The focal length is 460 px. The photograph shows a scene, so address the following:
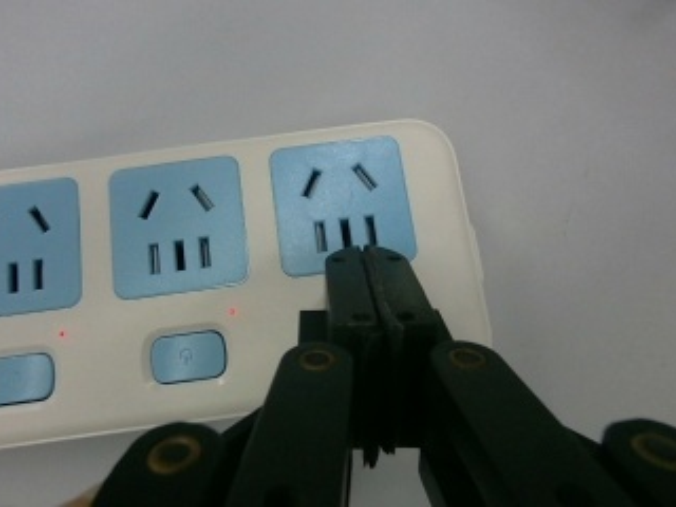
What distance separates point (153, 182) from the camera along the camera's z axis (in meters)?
0.119

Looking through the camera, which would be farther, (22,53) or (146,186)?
(22,53)

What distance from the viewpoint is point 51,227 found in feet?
0.380

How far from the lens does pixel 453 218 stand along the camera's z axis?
12.1cm

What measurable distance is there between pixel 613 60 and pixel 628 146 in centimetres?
3.3

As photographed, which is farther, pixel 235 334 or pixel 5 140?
pixel 5 140

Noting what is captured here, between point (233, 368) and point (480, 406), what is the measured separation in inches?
2.65

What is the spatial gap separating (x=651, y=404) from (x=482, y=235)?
7.1cm

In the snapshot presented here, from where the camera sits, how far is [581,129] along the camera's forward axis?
158 millimetres

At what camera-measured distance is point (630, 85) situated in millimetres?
162

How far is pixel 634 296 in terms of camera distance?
0.482 feet

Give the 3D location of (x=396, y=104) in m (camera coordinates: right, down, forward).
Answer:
(0.020, -0.051, 0.159)

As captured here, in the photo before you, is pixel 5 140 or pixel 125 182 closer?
pixel 125 182

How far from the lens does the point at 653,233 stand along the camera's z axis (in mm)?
151

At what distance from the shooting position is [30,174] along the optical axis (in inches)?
4.69

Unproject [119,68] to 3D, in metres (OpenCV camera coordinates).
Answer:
(-0.078, -0.066, 0.160)

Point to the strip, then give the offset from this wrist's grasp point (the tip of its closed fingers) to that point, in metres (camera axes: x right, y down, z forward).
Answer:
(195, 191), offset (-0.044, -0.024, 0.005)

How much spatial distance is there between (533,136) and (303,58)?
8.4 cm
